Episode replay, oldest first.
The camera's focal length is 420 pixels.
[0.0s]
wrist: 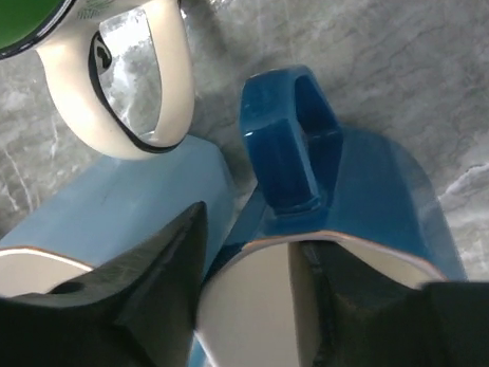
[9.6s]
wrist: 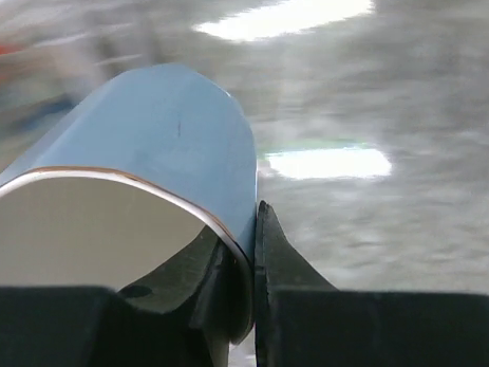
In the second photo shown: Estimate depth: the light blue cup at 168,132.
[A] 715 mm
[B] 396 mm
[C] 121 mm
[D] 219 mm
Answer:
C
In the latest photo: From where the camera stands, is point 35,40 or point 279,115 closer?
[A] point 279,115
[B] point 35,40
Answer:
A
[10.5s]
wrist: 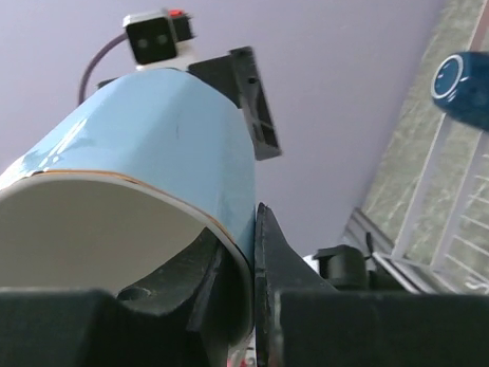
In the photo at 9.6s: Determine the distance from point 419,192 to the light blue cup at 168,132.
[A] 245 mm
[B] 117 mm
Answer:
A
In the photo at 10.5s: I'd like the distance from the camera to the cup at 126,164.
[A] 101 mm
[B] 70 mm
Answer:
A
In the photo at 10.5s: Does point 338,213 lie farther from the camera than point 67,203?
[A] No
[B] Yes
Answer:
B
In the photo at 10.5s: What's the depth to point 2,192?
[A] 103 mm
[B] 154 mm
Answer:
A
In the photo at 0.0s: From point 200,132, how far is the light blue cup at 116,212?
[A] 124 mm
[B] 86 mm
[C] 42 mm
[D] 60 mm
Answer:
B
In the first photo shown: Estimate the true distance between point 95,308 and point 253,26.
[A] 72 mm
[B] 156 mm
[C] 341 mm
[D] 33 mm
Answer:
B
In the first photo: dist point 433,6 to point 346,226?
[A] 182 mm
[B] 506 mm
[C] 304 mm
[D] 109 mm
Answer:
D
